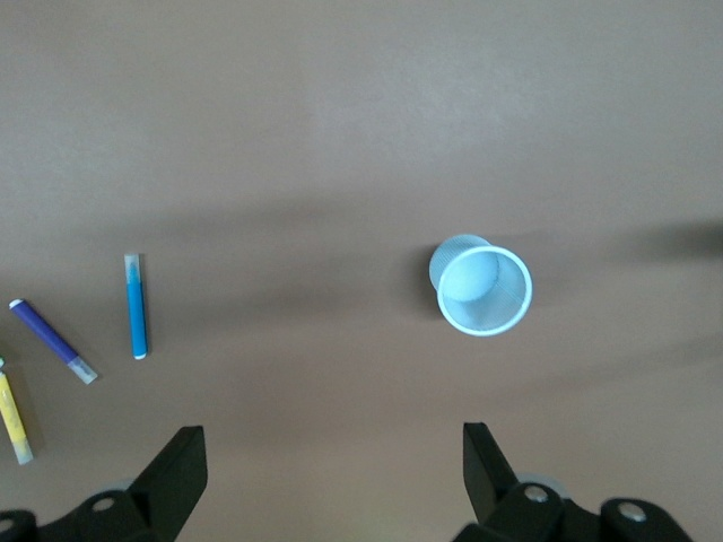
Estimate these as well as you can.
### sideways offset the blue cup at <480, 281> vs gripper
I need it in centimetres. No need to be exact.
Right 15 centimetres

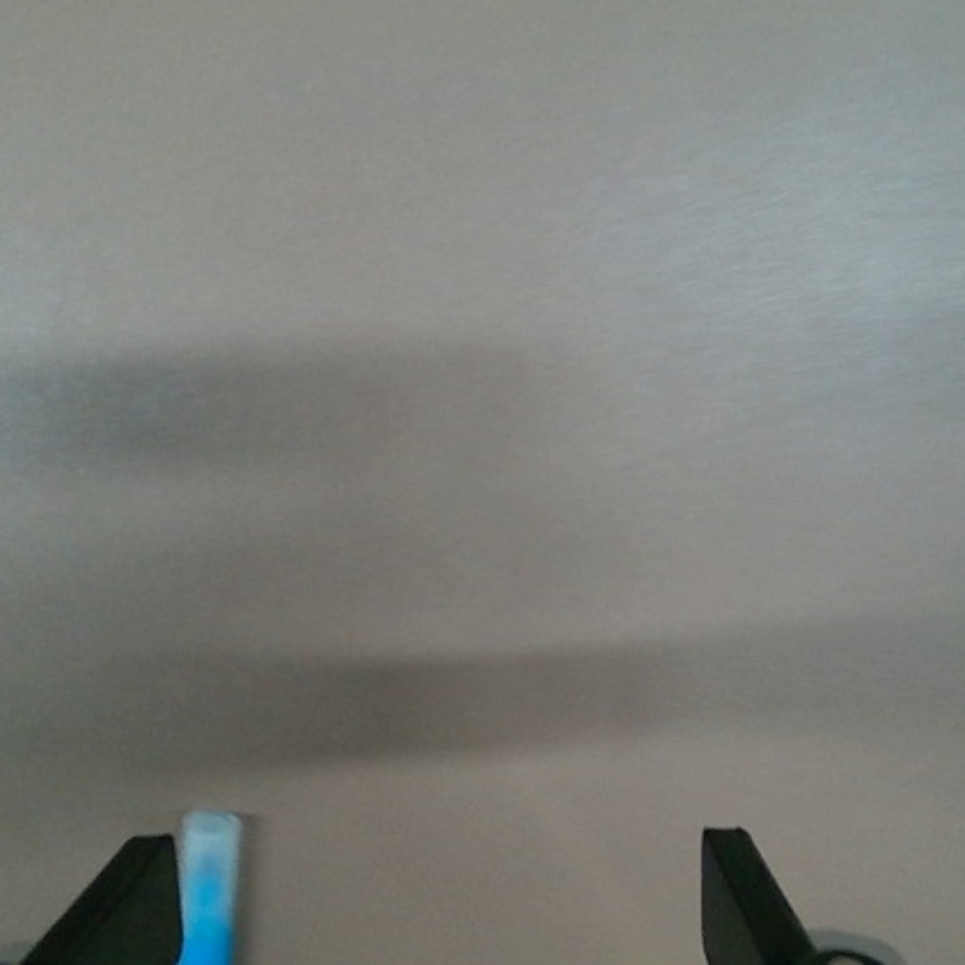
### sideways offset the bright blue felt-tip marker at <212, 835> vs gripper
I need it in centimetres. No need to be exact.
Left 7 centimetres

